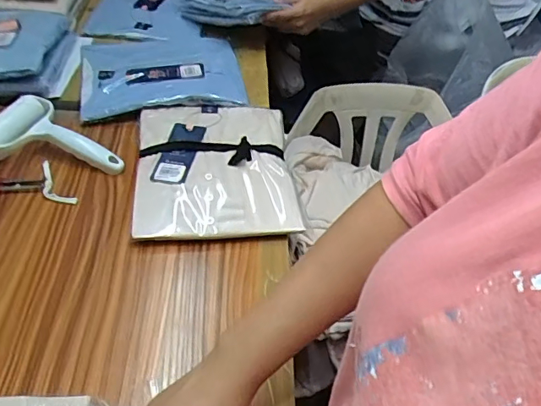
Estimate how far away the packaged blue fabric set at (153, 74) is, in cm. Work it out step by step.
Endpoints: (80, 87), (240, 70)
Physical size ~ 26.0 cm
Size in the image = sqrt((240 - 80)**2 + (87 - 70)**2) = 161 px
Focal length ~ 490 px
Distance = focal length * physical size / size in the image = 490 * 26.0 / 161 = 79.1 cm
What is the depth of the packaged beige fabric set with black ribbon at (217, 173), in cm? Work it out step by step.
Endpoints: (132, 211), (301, 211)
Physical size ~ 23.0 cm
Size in the image = 301 - 132 = 169 px
Distance = focal length * physical size / size in the image = 490 * 23.0 / 169 = 66.7 cm
